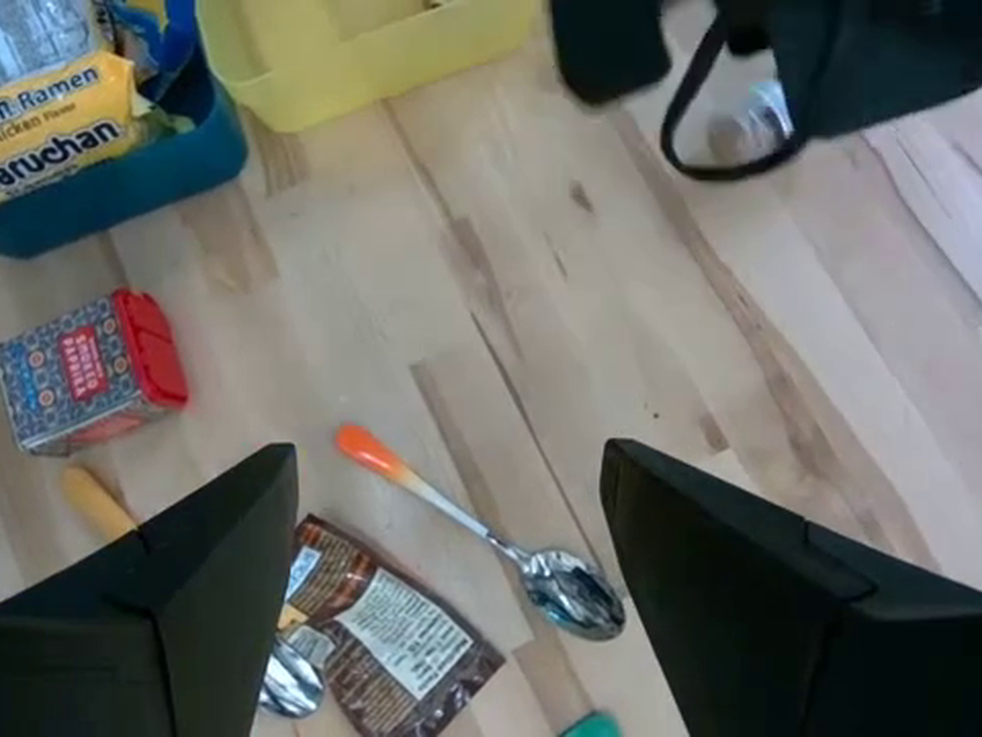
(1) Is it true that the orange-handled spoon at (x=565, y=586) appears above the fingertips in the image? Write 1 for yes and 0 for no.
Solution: 0.
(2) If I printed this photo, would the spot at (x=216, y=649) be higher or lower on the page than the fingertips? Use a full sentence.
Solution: The spot at (x=216, y=649) is lower in the photo.
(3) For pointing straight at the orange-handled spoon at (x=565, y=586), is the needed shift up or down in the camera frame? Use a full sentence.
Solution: To point straight at the orange-handled spoon at (x=565, y=586), the robot's hand shifts in its camera picture down.
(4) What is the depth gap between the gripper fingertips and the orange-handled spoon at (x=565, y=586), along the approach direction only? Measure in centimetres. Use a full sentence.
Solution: The orange-handled spoon at (x=565, y=586) lies ahead of the gripper tips, along the gripper axis, by 16.5 cm.
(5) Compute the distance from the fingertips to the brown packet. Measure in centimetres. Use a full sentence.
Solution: Right now, the brown packet is 26.1 cm from the gripper tips.
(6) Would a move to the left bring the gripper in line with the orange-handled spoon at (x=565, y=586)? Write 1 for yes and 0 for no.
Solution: 0
